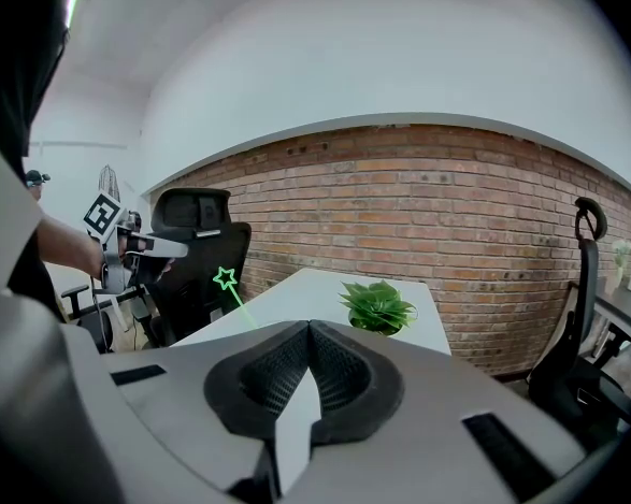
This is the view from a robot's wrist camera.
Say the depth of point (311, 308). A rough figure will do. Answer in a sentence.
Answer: I'd say 516 mm.
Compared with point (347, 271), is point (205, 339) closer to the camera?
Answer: yes
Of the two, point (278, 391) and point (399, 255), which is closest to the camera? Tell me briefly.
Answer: Looks like point (278, 391).
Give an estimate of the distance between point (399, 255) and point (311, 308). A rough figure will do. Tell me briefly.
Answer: Close to 476 mm.
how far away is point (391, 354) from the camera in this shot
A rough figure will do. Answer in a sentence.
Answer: It's roughly 69 mm from the lens.
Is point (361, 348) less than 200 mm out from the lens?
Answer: yes
